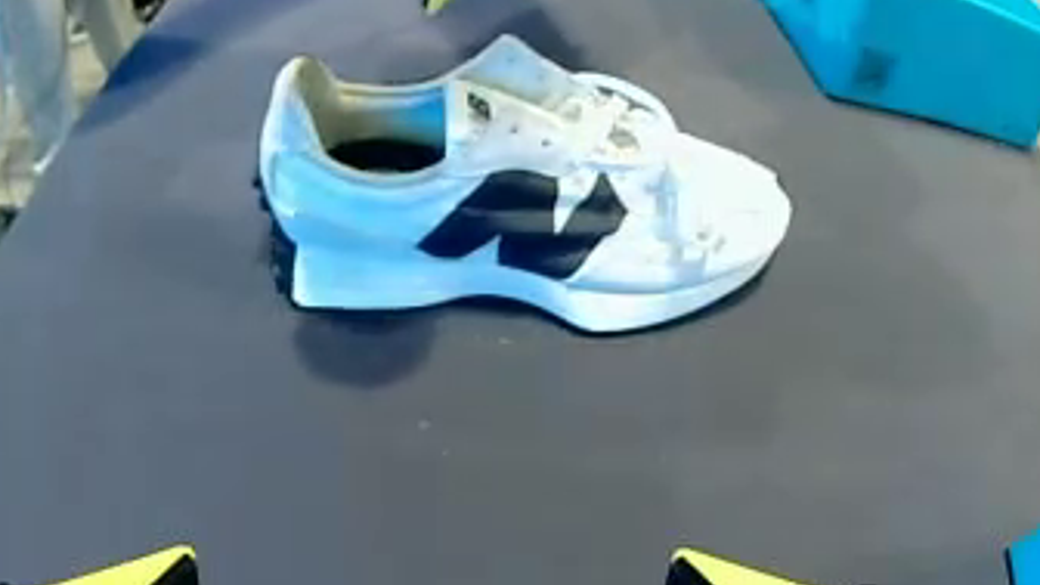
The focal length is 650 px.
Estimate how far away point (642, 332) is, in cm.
33.8
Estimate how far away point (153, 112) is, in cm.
46.4
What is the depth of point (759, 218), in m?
0.322
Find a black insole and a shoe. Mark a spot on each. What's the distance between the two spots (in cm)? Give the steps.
Black insole: at (376, 153), depth ≈ 34.2 cm
Shoe: at (540, 184), depth ≈ 29.0 cm
Difference in the image plane ≈ 8.5 cm
Depth difference = 34.2 - 29.0 = 5.2 cm
Total distance = √(difference in the image plane² + depth difference²) = √(8.5² + 5.2²) = 10.0 cm
